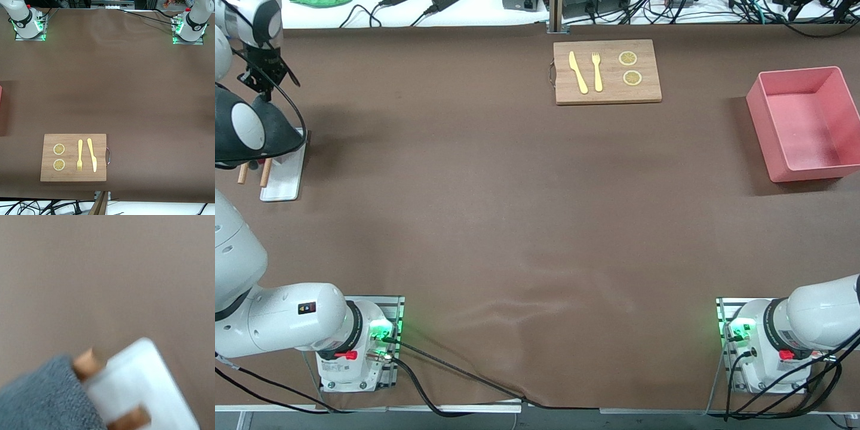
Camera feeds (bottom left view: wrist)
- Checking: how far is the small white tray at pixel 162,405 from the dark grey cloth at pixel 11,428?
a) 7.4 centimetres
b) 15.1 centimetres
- b
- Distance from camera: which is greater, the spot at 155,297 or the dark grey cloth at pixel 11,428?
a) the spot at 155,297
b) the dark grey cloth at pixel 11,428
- a
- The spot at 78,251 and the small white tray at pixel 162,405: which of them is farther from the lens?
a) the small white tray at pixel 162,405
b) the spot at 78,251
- b
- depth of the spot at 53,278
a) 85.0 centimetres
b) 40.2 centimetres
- b
